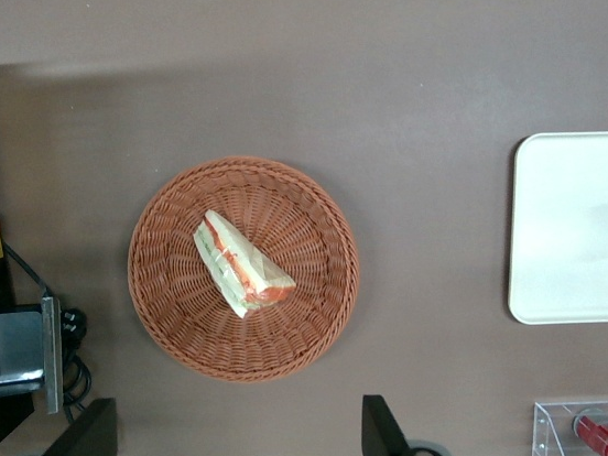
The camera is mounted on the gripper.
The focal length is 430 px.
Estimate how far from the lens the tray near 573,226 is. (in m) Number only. 0.591
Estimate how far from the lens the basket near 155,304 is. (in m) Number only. 0.561
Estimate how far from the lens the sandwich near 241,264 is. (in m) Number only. 0.489
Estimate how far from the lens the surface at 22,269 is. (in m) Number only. 0.590
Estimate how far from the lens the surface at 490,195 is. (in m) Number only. 0.586
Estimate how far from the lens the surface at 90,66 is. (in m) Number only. 0.556
